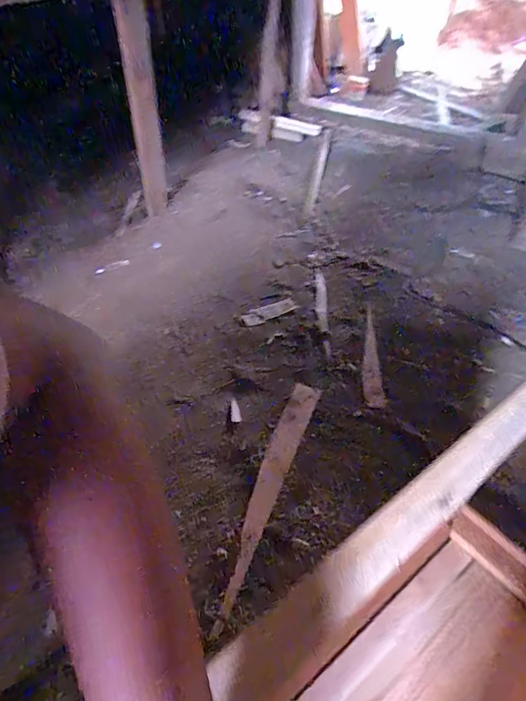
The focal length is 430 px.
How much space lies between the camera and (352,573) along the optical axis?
0.33m

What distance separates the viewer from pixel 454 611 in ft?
2.00

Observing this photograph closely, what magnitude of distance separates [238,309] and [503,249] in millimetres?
755

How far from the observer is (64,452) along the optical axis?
64.8cm

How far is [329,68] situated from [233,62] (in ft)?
2.18

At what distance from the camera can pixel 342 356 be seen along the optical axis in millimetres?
954

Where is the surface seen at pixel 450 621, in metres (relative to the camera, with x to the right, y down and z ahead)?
(0.265, 0.382, 0.603)

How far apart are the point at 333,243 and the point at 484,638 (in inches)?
37.15

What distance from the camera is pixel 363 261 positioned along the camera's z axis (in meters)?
1.16

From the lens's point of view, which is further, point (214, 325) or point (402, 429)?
point (214, 325)

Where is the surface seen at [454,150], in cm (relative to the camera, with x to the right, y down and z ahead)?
(71.0, -74.3, 158.5)

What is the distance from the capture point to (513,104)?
157.8 centimetres

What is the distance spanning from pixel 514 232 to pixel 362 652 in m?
1.08

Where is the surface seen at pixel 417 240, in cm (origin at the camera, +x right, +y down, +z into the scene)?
(43.9, -31.4, 121.3)

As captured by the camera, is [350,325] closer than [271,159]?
Yes

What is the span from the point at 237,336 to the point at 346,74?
63.29 inches

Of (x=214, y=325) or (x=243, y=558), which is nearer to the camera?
(x=243, y=558)

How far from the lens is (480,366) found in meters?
0.94

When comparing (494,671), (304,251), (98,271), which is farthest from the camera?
(304,251)

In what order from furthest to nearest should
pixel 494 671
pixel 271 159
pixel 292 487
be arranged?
pixel 271 159
pixel 292 487
pixel 494 671

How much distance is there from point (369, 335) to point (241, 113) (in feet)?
3.34

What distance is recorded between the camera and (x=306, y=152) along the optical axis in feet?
4.99

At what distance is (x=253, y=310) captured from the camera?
103.9 cm
